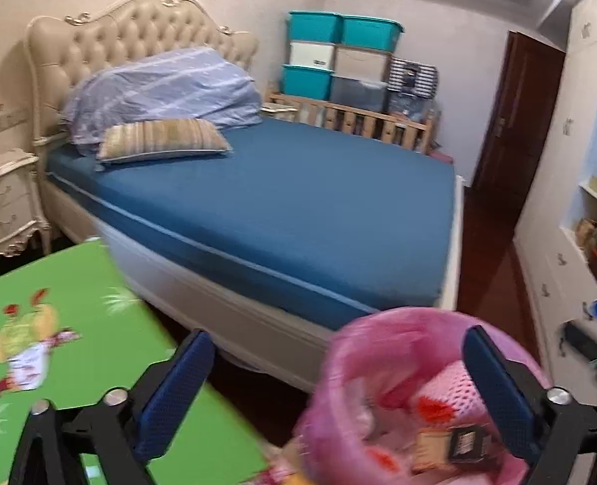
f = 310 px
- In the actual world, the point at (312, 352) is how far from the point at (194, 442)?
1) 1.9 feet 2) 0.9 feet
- 1
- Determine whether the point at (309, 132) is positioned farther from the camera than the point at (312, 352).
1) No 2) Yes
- 2
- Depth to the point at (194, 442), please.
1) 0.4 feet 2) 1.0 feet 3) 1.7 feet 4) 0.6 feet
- 4
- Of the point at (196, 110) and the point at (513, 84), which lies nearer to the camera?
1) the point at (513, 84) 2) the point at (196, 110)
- 2
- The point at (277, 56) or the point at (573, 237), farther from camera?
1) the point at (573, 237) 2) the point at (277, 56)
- 2
